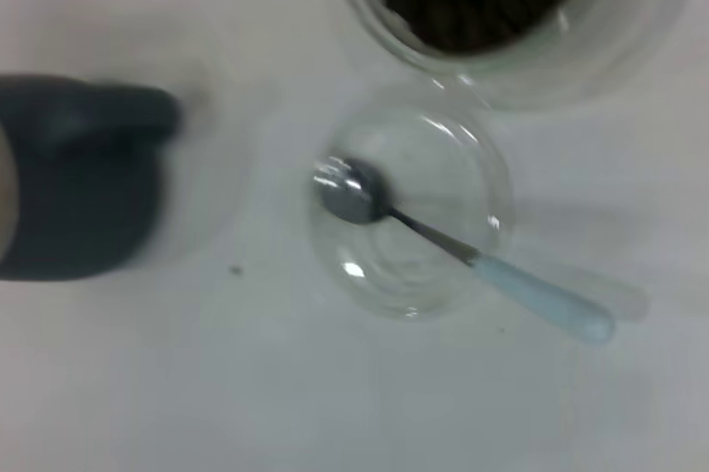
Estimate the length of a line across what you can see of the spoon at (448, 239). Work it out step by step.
Real size ≈ 13.9 cm
Opposite edges: (316, 172), (615, 324)
Size in pixels = √((615 - 316)² + (324 - 172)²) = 335 px
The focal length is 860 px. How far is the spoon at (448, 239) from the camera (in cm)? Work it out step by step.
Depth = focal length × real size / size in pixels = 860 × 13.9 / 335 = 35.7 cm
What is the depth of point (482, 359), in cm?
34.9
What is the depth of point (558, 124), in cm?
31.5
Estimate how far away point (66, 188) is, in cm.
35.1
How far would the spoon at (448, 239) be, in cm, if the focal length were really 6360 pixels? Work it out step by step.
Depth = focal length × real size / size in pixels = 6360 × 13.9 / 335 = 263.9 cm
